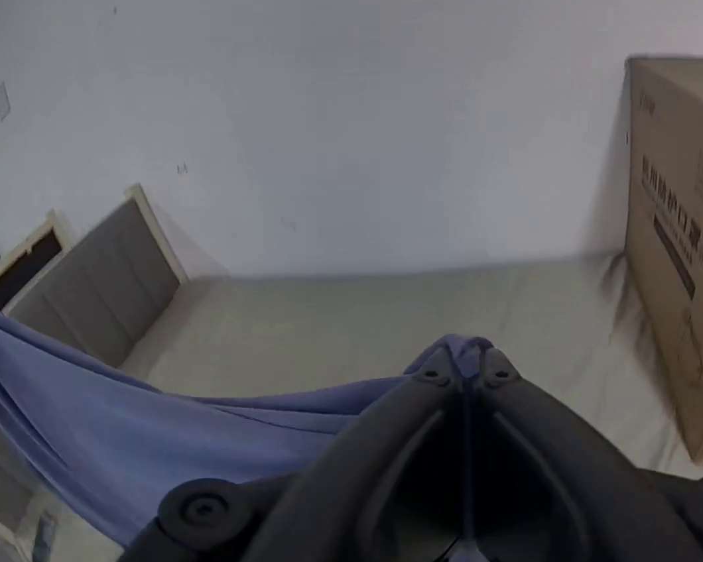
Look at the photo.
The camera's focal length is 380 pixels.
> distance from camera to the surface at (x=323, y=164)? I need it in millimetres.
932 millimetres
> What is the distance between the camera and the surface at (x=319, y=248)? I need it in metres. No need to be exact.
1.11 metres
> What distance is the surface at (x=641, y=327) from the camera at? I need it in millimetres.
616 millimetres
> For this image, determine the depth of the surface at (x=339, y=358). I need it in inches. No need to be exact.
34 inches
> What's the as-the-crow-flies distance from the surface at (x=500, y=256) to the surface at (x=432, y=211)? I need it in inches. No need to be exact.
8 inches
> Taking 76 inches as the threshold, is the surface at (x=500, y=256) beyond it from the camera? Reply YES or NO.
NO
